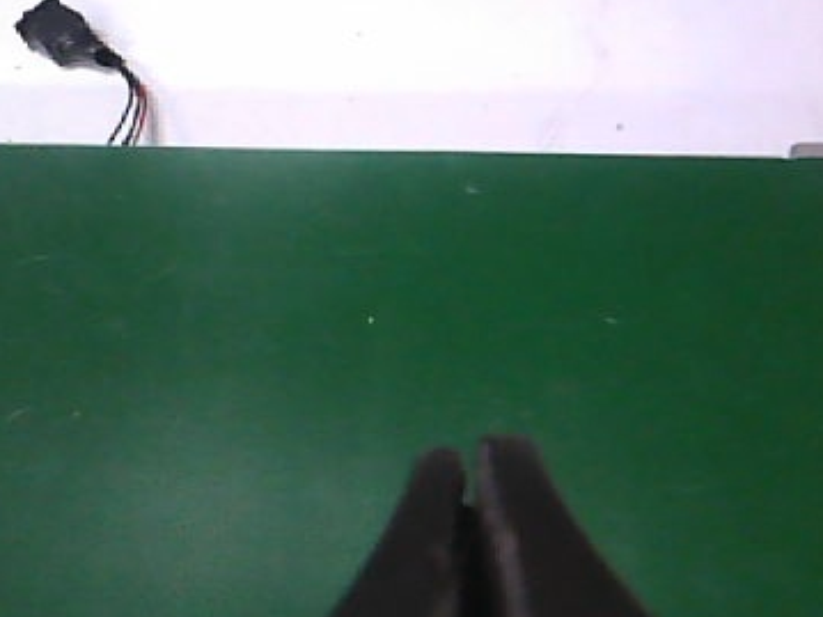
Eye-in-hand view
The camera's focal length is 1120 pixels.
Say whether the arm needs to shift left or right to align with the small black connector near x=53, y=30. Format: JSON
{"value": "left"}
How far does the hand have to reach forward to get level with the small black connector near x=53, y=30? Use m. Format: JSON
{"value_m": 0.330}
